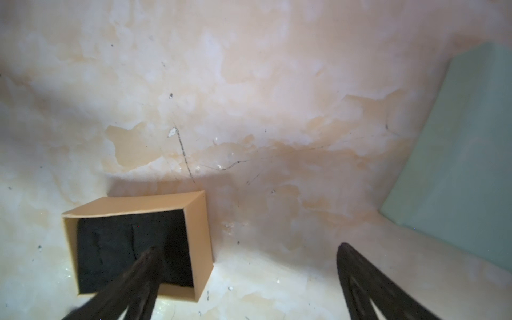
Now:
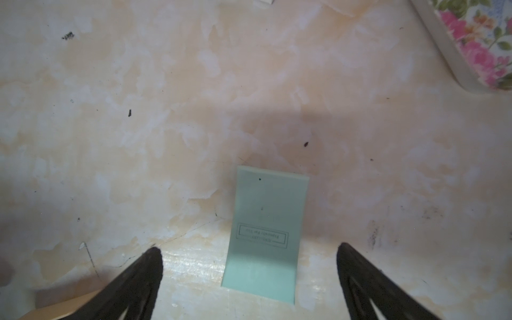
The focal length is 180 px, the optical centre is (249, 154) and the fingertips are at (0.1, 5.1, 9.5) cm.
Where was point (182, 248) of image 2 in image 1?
[320, 164]
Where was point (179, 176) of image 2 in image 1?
[337, 58]
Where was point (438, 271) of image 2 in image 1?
out of view
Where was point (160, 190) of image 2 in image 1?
[303, 74]
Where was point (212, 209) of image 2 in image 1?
[382, 118]
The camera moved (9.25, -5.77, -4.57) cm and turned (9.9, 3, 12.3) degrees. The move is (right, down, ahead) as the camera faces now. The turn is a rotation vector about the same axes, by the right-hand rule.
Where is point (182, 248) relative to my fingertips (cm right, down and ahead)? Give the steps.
Same point in image 1: (320, 164)
Lens distortion: small
Corrected for the turn = (320, 164) rotated by (-9.9, -3, -12.3) degrees = (314, 181)
Parallax in x = 314 − 182 = 132 px
Pixels from centre = 314 − 249 = 65 px
Depth = (focal length × move right − pixels from centre × move ahead) ÷ parallax = (180 × 9.25 − 65 × (-4.57)) ÷ 132 = (1665 − (-297.05)) ÷ 132 = 1962.05 ÷ 132 = 14.9 cm
Right of the camera ≈ -5.5 cm
Down from the camera ≈ 7.3 cm
From the fingertips = (right, down, depth) − fingertips = (-5.5, 7.3, 14.9) − (0.1, 5.1, 9.5) = (-5.6, 2.2, 5.4) cm
Is that point where the fingertips would close? no
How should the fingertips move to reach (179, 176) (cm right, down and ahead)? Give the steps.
Same point in image 1: (337, 58)
Lens distortion: small
Corrected for the turn = (337, 58) rotated by (-9.9, -3, -12.3) degrees = (302, 83)
Parallax in x = 302 − 179 = 123 px
Pixels from centre = 302 − 249 = 53 px
Depth = (focal length × move right − pixels from centre × move ahead) ÷ parallax = (180 × 9.25 − 53 × (-4.57)) ÷ 123 = (1665 − (-242.21)) ÷ 123 = 1907.21 ÷ 123 = 15.5 cm
Right of the camera = (x − centre x) × depth ÷ focal length = (179 − 249) × 15.5 ÷ 180 = -6.0 cm
Down from the camera = (y − centre y) × depth ÷ focal length = (176 − 154) × 15.5 ÷ 180 = 1.9 cm
From the fingertips = (right, down, depth) − fingertips = (-6.0, 1.9, 15.5) − (0.1, 5.1, 9.5) = (-6.1, -3.2, 6.0) cm
Is that point where the fingertips would close? no
